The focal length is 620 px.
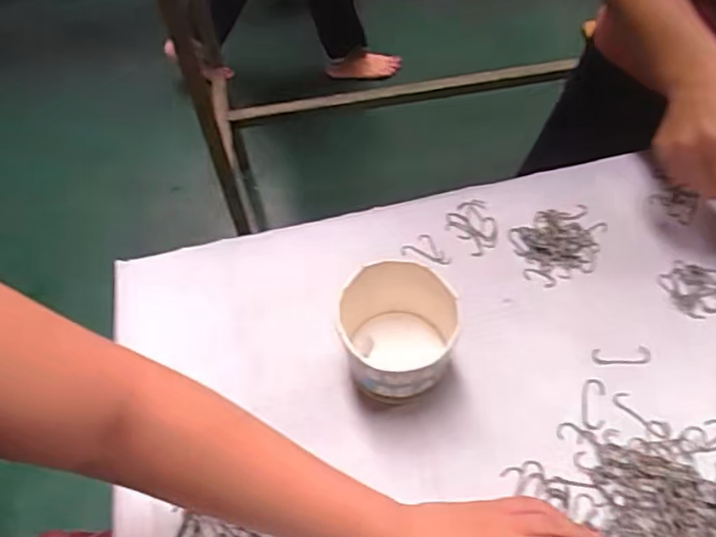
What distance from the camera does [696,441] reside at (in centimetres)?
46.2

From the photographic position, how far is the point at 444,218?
1.948 feet

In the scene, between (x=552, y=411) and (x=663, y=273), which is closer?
(x=552, y=411)

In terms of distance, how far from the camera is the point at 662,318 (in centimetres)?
52.5

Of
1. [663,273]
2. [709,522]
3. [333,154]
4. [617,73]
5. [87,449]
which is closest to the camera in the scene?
[87,449]

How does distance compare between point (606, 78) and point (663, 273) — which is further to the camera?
point (606, 78)

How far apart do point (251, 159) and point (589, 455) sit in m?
1.44

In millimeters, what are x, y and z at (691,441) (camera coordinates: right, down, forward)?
(247, 128, 461)

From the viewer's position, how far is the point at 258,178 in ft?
5.72

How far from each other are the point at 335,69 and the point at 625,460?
1725 mm

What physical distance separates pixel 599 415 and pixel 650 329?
0.309ft

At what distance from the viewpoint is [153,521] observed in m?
0.45

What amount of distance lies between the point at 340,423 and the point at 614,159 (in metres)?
0.40

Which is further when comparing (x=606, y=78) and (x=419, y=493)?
(x=606, y=78)

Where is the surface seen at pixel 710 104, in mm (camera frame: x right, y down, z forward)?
(280, -131, 497)

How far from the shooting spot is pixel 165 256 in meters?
0.59

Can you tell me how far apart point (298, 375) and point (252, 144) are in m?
1.31

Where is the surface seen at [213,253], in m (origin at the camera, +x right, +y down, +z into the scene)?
(-0.134, -0.014, 0.582)

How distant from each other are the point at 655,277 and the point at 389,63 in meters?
1.56

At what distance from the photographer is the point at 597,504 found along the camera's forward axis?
0.44 meters

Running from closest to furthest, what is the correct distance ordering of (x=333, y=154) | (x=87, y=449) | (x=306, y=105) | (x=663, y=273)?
(x=87, y=449), (x=663, y=273), (x=306, y=105), (x=333, y=154)

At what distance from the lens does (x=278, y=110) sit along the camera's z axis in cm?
142.5

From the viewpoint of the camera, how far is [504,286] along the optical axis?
547mm
